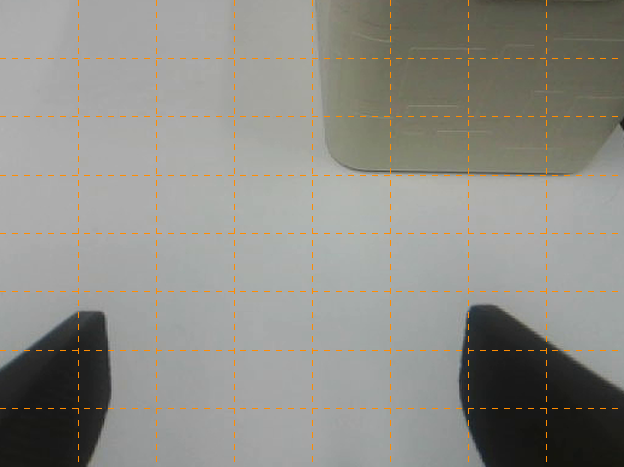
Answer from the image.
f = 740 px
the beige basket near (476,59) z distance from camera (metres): 0.411
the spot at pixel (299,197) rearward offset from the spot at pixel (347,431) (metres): 0.107
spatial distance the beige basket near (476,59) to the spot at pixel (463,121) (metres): 0.053
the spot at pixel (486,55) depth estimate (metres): 0.408
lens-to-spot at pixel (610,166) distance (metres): 0.523
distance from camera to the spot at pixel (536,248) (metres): 0.468
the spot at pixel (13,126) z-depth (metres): 0.514
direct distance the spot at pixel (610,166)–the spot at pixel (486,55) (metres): 0.168
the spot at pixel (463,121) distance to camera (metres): 0.457
